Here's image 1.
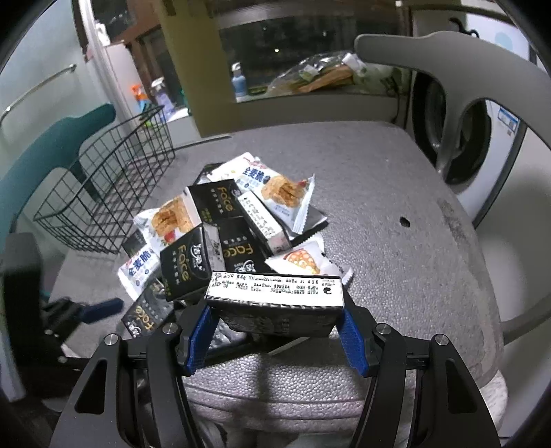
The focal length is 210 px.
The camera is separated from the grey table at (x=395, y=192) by two hundred thirty-one millimetres.
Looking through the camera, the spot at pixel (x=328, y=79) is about seven hundred thirteen millimetres away.
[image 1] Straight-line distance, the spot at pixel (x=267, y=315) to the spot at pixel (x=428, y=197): two hundred fifty-one millimetres.
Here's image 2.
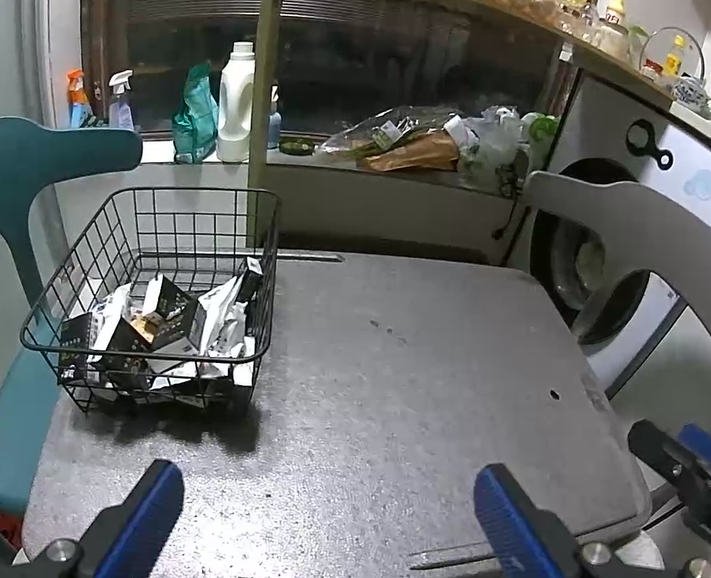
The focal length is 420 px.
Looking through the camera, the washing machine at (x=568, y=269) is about one thousand twenty-three millimetres away.
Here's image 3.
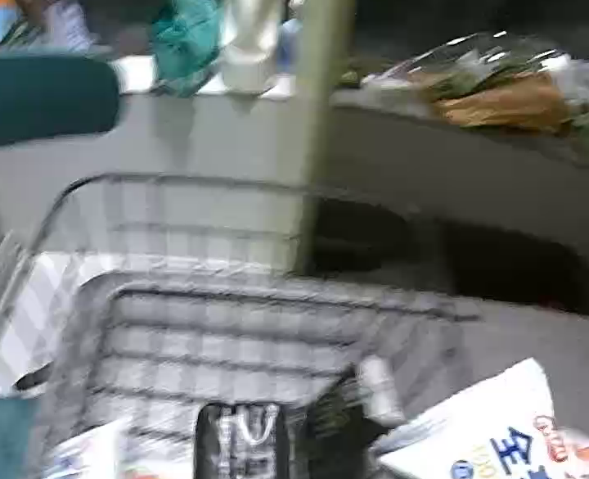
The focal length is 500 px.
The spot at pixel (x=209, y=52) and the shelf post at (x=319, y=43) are four hundred forty-nine millimetres apart.
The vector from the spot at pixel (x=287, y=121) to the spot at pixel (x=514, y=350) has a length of five hundred eighty-nine millimetres.
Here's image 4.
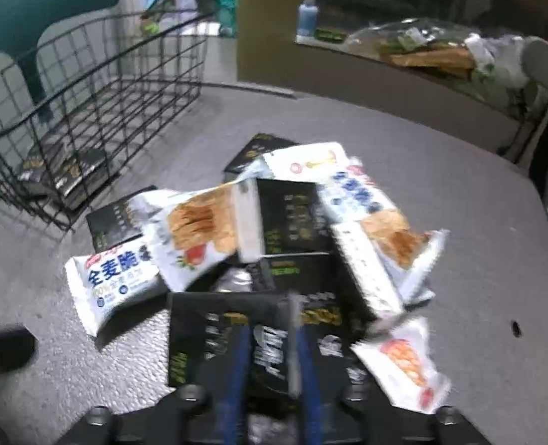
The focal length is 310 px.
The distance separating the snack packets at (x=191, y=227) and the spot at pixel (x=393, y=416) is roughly one hundred thirty-three millimetres.
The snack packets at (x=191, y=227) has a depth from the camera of one hundred sixty-two millimetres.
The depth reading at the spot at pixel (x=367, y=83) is eight hundred one millimetres.
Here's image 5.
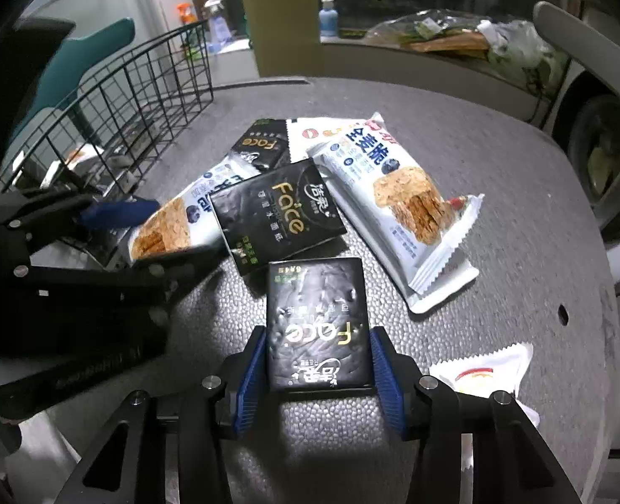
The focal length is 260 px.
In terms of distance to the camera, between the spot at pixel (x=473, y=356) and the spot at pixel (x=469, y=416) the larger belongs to the spot at pixel (x=473, y=356).
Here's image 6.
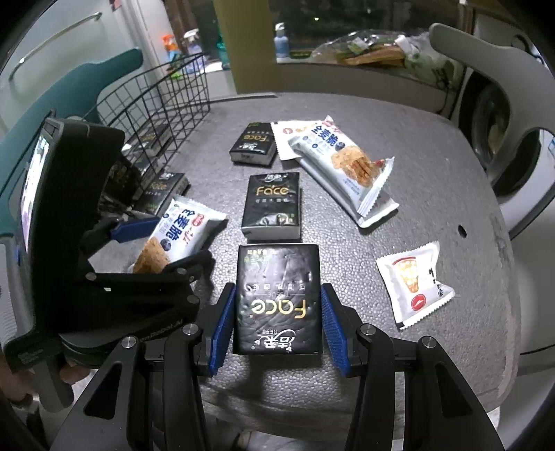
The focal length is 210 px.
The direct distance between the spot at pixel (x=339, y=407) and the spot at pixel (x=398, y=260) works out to one hundred twenty-two millimetres.
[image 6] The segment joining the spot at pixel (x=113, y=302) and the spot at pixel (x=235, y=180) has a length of one hundred seventy-eight millimetres.
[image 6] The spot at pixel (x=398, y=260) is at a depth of one hundred fifty millimetres.
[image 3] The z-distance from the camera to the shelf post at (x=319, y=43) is four hundred five millimetres.
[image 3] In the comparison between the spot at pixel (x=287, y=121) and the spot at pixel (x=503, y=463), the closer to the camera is the spot at pixel (x=503, y=463).
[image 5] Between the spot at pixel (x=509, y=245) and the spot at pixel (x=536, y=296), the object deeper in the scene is the spot at pixel (x=509, y=245).
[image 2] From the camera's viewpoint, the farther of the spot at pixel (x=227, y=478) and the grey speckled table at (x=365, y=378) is the grey speckled table at (x=365, y=378).
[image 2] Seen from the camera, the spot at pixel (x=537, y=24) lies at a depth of five hundred twenty millimetres.
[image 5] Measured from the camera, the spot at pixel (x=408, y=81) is six hundred thirty millimetres away.
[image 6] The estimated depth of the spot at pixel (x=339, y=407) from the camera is one hundred ten millimetres.
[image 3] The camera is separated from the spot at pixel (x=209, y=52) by seven hundred ninety-eight millimetres.
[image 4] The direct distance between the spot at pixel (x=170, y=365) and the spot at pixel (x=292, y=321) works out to sixty-two millimetres.
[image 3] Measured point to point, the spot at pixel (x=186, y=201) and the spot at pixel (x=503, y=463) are eight hundred fifty-two millimetres apart.
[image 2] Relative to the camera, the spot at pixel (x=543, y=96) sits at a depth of one thousand one hundred forty-seven millimetres.
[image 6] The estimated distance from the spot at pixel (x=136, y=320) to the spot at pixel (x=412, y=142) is three hundred forty millimetres.
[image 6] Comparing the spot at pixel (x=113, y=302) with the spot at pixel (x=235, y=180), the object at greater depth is the spot at pixel (x=235, y=180).
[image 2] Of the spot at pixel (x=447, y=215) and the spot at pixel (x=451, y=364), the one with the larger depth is the spot at pixel (x=447, y=215).
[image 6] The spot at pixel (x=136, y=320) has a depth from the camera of eighty-one millimetres.
